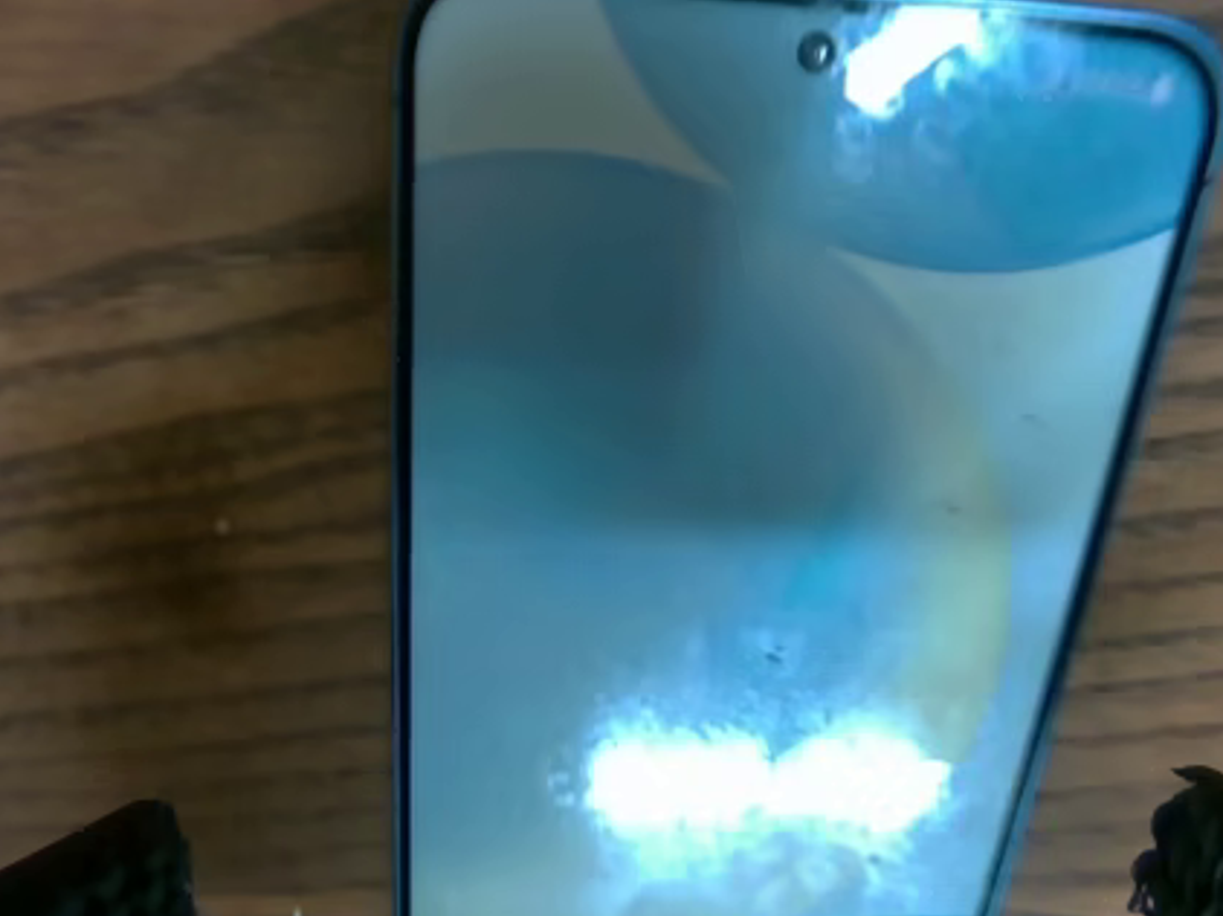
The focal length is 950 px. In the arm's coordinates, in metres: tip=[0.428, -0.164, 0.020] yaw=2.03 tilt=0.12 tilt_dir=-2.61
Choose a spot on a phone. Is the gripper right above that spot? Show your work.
Phone: pixel (798, 227)
Spot straight below the gripper: (636, 759)
Gap right in the picture ≈ 0.014 m
Gap up in the picture ≈ 0.061 m
Picture right, in the arm's axes = (cos(yaw), sin(yaw)) = (cos(2.03), sin(2.03)) = (-0.443, 0.896)
Picture up, in the arm's axes = (-sin(yaw), cos(yaw)) = (-0.896, -0.443)
Move = gap right × picture right + gap up × picture up = 0.014 × (-0.443, 0.896) + 0.061 × (-0.896, -0.443) = (-0.061, -0.014) m
Target = tip + move = (0.428, -0.164) + (-0.061, -0.014) = (0.367, -0.178) m
Length of the move = √((-0.061)² + (-0.014)²) = 0.063 m
Lined up (within 0.02 m)? 0.063 ≥ 0.02, so no
